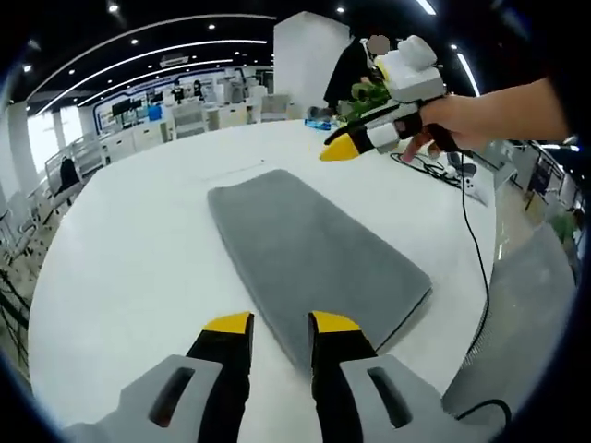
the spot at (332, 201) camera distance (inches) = 14
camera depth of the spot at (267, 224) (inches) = 12
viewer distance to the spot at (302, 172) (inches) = 18
